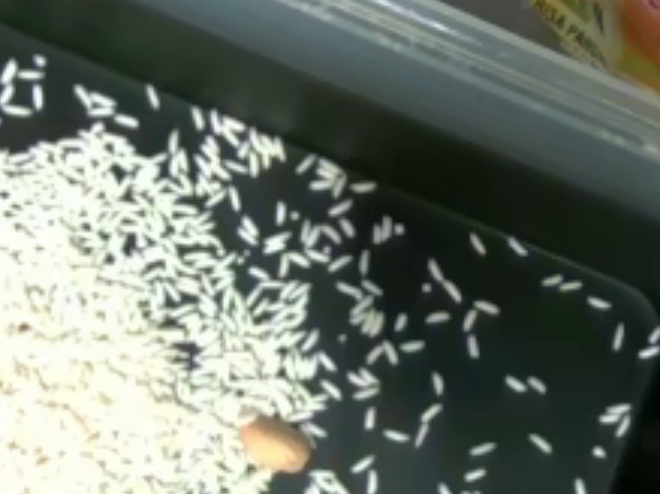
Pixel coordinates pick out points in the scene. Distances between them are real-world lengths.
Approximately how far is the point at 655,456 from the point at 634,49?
0.11 metres

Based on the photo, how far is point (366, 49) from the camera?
0.20 m

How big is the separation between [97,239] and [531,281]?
0.11 m

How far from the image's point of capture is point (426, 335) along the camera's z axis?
26.3cm

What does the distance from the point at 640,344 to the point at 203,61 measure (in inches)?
5.40

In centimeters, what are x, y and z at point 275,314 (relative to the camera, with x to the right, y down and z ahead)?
(-1.3, 1.8, 26.4)

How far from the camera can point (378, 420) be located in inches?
10.27

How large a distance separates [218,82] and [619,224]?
10.8 centimetres

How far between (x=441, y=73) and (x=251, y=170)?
8.8cm

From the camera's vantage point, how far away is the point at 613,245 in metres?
0.25

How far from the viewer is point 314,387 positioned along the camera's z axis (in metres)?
0.26

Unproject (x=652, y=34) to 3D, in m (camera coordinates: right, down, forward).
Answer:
(0.087, -0.058, 0.255)

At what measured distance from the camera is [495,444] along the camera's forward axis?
260 mm

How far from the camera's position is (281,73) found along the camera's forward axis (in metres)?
0.24

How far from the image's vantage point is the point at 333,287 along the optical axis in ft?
0.87

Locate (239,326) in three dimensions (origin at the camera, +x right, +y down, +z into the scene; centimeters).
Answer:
(-2.2, 2.1, 26.4)

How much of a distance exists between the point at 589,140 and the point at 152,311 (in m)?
0.12

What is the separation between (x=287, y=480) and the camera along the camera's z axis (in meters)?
0.26
